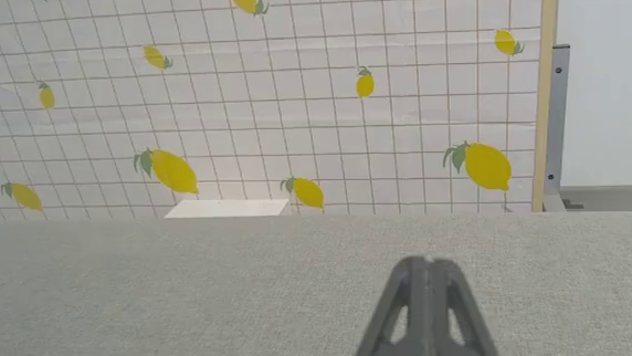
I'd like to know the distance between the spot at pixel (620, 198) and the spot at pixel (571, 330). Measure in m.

approximately 0.930 m

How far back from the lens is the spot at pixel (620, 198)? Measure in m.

approximately 1.063 m

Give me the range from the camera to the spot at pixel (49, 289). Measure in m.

approximately 0.421 m

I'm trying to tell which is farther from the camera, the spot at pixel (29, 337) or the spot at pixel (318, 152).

the spot at pixel (318, 152)

